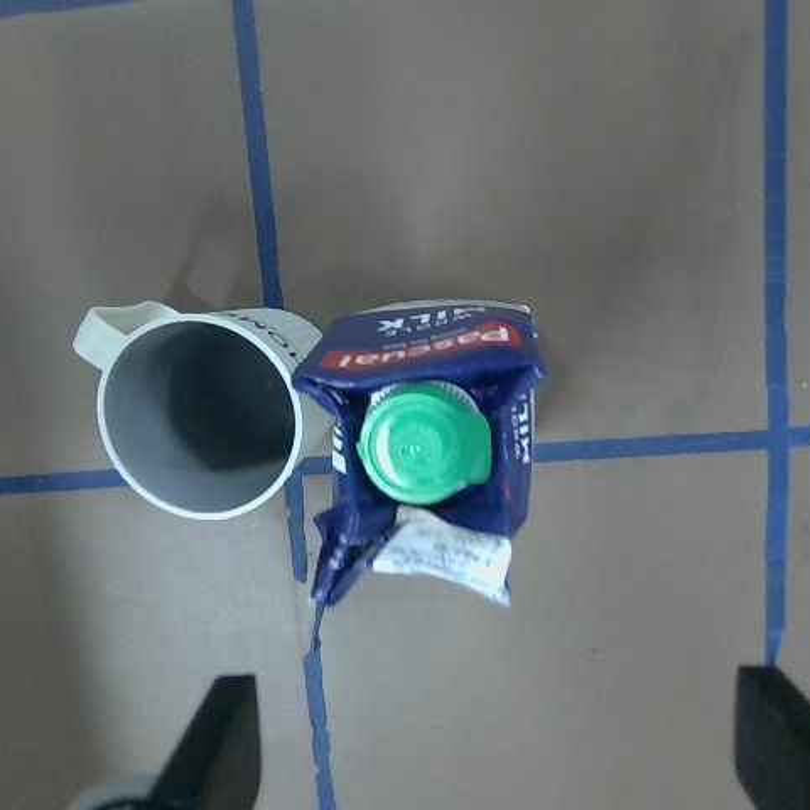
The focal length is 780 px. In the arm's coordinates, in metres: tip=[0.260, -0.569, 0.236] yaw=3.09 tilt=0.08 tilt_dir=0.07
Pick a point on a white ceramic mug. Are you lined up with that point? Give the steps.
White ceramic mug: pixel (206, 426)
Spot straight below the gripper: (500, 466)
Error right in the picture ≈ -0.142 m
Error up in the picture ≈ 0.026 m
Picture right, in the arm's axes = (cos(yaw), sin(yaw)) = (cos(3.09), sin(3.09)) = (-0.999, 0.052)
Picture up, in the arm's axes = (-sin(yaw), cos(yaw)) = (-0.052, -0.999)
Move = error right * picture right + error up * picture up = -0.142 * (-0.999, 0.052) + 0.026 * (-0.052, -0.999) = (0.141, -0.033) m
Goal = tip + move = (0.260, -0.569) + (0.141, -0.033) = (0.401, -0.602) m
Length of the move = sqrt(0.141^2 + (-0.033)^2) = 0.145 m
Lined up (within 0.02 m)? 0.145 >= 0.02, so no
